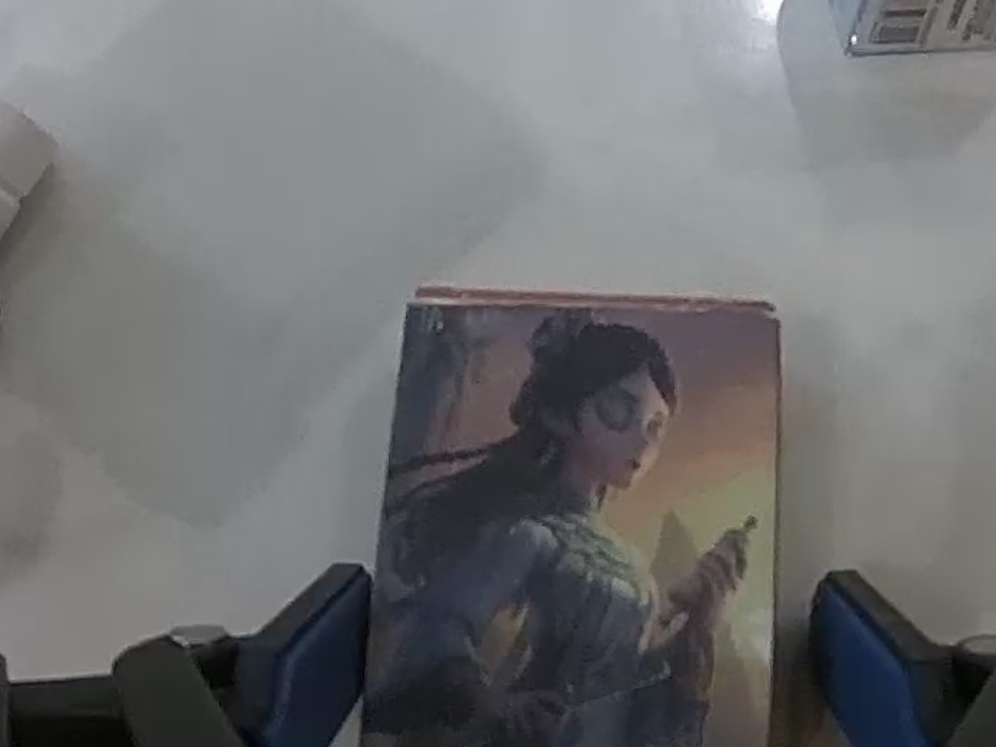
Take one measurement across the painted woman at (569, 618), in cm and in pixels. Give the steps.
Real span ~ 4.3 cm
Edges: (381, 567), (713, 658)
Span in the image = sqrt((713 - 381)**2 + (658 - 567)**2) = 344 px
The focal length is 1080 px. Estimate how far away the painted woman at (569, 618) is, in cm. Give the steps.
Depth = focal length * real span / span in the image = 1080 * 4.3 / 344 = 13.5 cm
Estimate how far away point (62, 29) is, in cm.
21.4
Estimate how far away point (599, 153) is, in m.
0.20
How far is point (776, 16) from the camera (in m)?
0.20
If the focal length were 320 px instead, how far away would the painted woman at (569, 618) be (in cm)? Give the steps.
Depth = focal length * real span / span in the image = 320 * 4.3 / 344 = 4.0 cm
